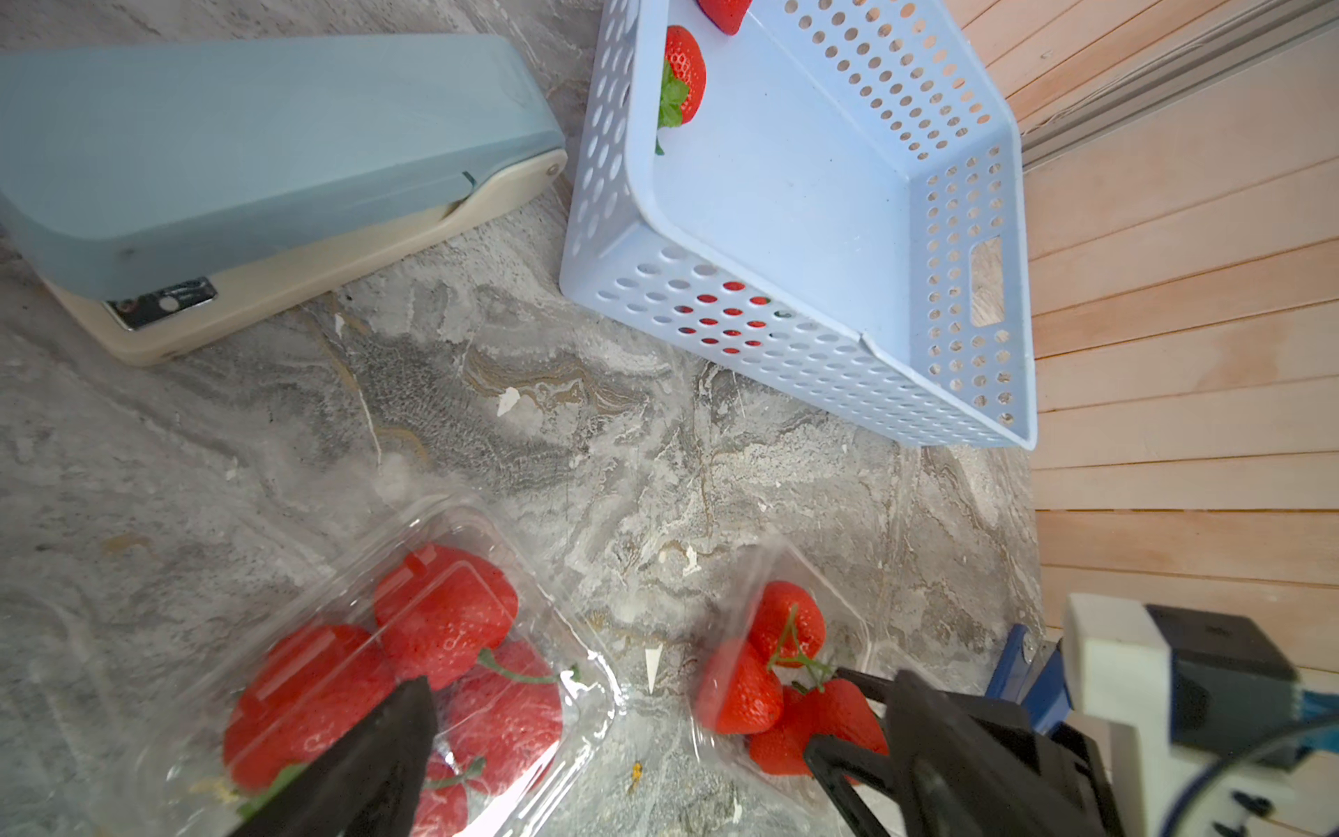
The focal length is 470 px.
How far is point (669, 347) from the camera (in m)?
0.244
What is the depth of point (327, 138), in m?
0.115
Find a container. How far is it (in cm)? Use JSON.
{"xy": [816, 242], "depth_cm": 32.7}
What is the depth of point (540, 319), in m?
0.205
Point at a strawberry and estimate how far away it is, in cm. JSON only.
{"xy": [443, 605], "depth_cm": 14.0}
